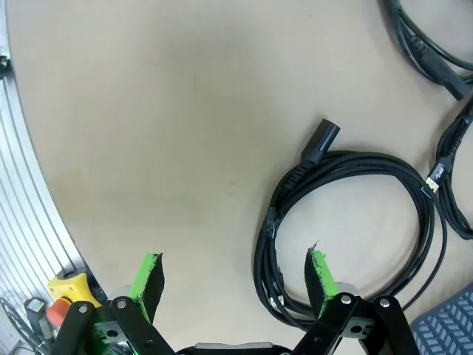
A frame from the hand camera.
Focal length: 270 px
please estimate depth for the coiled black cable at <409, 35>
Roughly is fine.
150 millimetres
